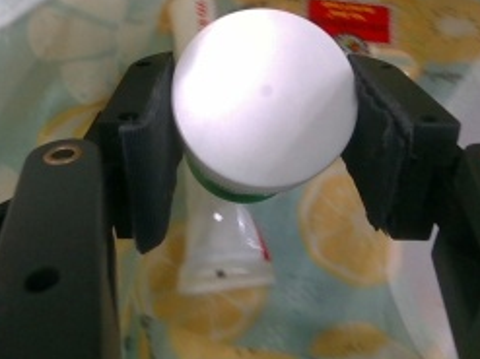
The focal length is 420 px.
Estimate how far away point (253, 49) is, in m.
0.084
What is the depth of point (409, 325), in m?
0.166
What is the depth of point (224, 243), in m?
0.156
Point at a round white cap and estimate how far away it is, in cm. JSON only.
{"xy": [263, 76], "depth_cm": 8.1}
